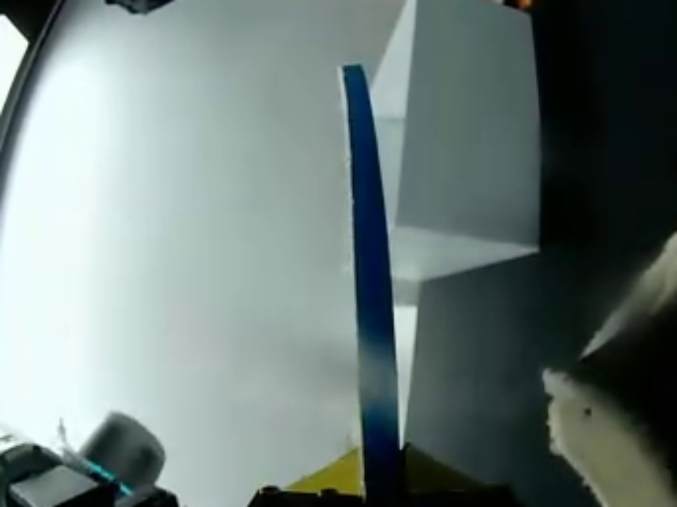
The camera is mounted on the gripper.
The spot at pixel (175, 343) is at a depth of 5.0 feet.
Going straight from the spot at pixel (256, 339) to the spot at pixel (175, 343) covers 1.1 feet.
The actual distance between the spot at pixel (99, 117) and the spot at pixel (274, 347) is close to 4.1 feet.
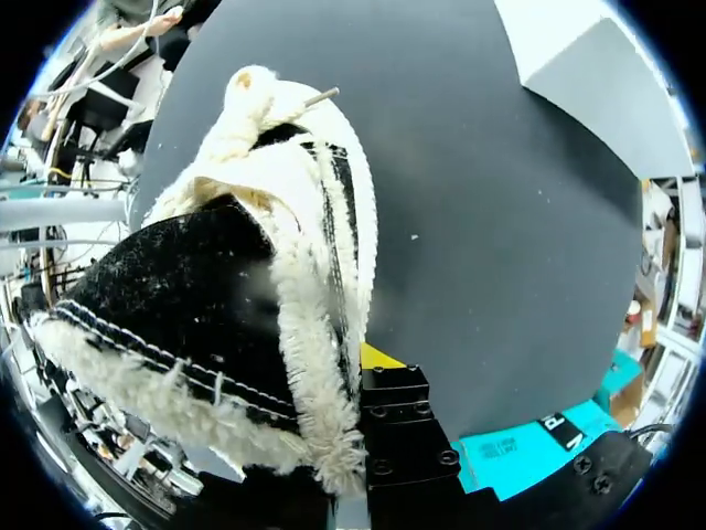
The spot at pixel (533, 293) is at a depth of 0.5 feet.
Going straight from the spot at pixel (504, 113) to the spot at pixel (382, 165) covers 0.4 feet.
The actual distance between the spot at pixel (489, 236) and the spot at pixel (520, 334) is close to 0.3 feet.
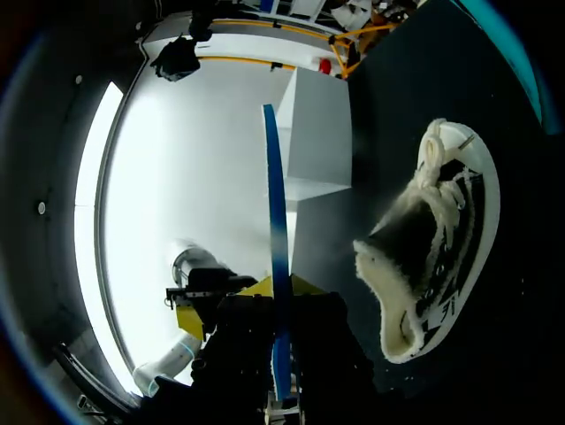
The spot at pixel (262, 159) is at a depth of 5.2 feet.
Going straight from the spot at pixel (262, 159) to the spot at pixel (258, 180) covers 0.6 feet.
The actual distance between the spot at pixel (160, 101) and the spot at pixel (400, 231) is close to 7.0 feet.
